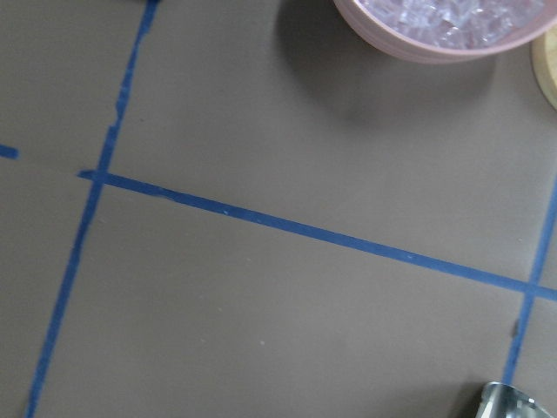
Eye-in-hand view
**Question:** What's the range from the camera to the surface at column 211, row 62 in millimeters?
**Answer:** 355

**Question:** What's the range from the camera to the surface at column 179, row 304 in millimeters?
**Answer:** 350

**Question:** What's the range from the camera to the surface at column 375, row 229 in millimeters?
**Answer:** 361

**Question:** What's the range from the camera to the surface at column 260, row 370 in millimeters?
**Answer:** 353

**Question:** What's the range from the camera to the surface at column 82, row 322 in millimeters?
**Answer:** 344

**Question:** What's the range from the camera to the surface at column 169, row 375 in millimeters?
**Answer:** 348

